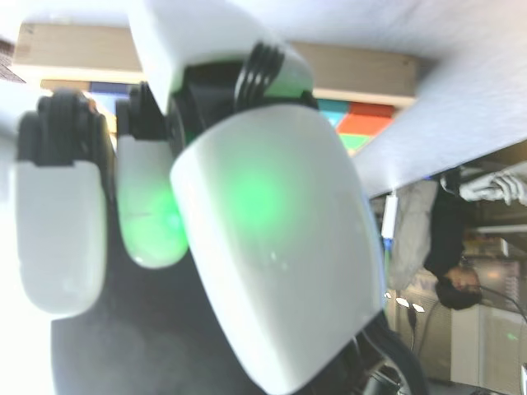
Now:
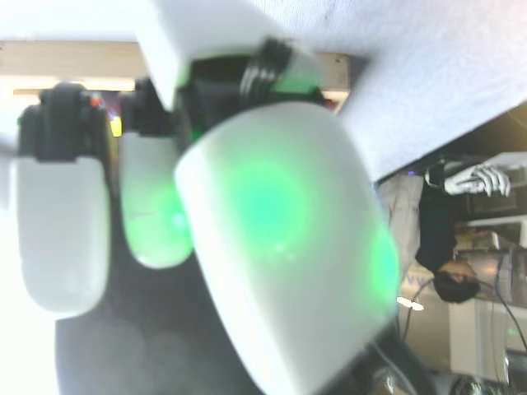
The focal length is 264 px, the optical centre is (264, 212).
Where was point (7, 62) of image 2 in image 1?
[36, 49]
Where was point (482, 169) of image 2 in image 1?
[501, 176]
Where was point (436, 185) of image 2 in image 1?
[451, 190]
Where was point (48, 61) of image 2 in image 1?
[82, 49]
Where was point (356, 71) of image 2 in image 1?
[420, 75]
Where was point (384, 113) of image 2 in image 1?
[435, 120]
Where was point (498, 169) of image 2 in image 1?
[518, 177]
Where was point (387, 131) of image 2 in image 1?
[430, 139]
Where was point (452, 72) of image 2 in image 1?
[522, 81]
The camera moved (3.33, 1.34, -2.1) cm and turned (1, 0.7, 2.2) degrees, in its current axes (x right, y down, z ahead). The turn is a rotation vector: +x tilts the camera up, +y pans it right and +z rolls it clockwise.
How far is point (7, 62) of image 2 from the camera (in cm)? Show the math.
Same point in image 1: (36, 49)
Lens distortion: too large to triangulate
Depth by eye ≈ 14.7 cm
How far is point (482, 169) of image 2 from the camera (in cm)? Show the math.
Same point in image 1: (501, 176)
Lens distortion: too large to triangulate
Depth by eye ≈ 100.4 cm
